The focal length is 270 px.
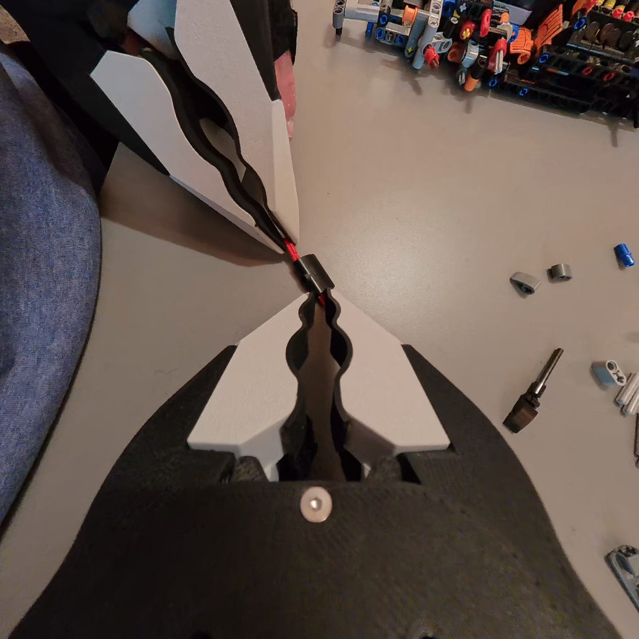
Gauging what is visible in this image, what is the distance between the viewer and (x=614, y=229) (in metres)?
0.18

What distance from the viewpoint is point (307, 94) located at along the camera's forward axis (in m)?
0.19

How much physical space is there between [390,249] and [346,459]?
12.4cm

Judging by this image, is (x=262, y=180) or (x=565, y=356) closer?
(x=262, y=180)

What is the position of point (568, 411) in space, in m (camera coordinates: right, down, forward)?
(0.144, 0.053, 0.155)

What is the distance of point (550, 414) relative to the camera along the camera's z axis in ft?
0.51

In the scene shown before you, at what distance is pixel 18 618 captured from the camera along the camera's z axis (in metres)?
0.11

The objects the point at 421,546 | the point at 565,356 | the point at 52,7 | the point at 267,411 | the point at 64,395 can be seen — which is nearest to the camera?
the point at 421,546

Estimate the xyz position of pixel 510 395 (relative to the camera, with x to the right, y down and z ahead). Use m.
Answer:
(0.110, 0.044, 0.154)

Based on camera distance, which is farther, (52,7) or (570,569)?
(52,7)

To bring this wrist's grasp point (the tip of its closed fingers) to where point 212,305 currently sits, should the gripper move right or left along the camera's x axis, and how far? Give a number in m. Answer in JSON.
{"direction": "left", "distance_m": 0.061}

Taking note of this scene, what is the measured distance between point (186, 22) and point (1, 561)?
233mm

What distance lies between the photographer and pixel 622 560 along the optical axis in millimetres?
135

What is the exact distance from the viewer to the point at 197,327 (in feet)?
0.48

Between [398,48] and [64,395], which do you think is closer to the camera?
[64,395]

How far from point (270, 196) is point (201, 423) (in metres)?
0.11

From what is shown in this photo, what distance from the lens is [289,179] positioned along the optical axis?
0.429 ft

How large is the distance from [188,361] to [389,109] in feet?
0.71

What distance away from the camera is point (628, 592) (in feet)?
0.45

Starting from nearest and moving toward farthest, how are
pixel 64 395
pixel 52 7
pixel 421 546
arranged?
pixel 421 546, pixel 52 7, pixel 64 395

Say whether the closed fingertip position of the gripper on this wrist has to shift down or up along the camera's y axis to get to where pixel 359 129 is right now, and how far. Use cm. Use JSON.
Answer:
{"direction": "up", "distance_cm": 11.7}

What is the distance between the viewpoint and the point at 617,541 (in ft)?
0.47

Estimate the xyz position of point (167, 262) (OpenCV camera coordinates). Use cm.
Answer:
(-8.7, -3.3, 15.4)

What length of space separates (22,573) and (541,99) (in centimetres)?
41.3

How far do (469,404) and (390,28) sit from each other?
26.0cm

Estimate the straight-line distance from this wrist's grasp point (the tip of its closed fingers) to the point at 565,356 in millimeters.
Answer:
154

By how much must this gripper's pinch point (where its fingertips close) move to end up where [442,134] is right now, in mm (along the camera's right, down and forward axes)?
(87, -117, 38)
